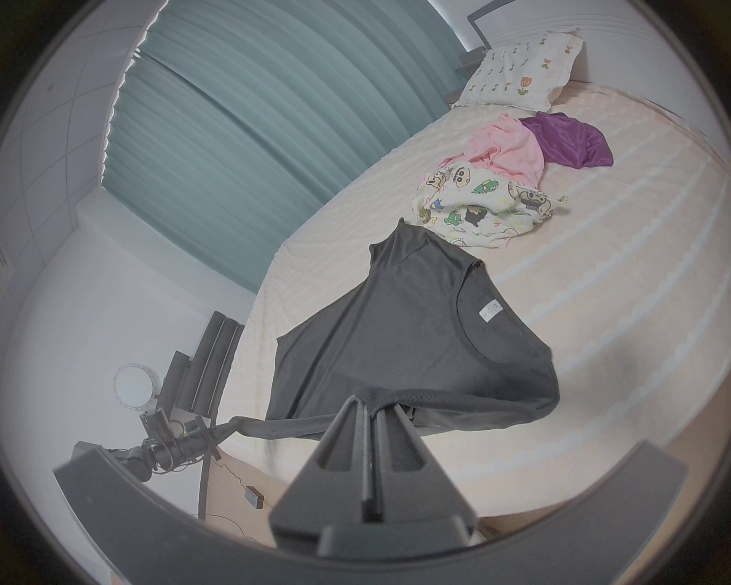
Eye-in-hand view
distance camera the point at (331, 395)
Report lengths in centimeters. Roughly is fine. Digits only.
36
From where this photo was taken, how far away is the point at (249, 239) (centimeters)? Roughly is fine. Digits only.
189
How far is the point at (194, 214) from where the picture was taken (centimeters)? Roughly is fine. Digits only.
156
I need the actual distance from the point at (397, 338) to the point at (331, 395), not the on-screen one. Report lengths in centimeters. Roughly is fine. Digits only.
17
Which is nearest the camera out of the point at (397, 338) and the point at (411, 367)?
point at (411, 367)
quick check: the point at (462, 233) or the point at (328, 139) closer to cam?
point at (462, 233)
